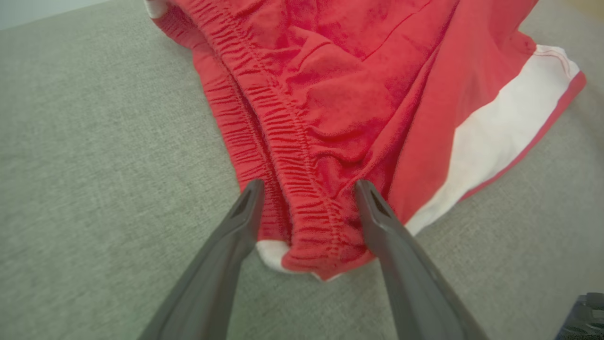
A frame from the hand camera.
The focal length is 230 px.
Input: From where the camera stands, is point column 363, row 47 or the garment @ column 330, row 95 closer?
Output: The garment @ column 330, row 95
Input: From where the camera stands, is point column 128, row 53 or point column 199, row 160 closer?
Output: Point column 199, row 160
Input: From where the camera stands, is point column 108, row 182 or point column 63, row 83 closer?
Output: Point column 108, row 182
Input: From where the camera stands, is point column 359, row 233 or point column 182, row 80 closer?
Output: Point column 359, row 233
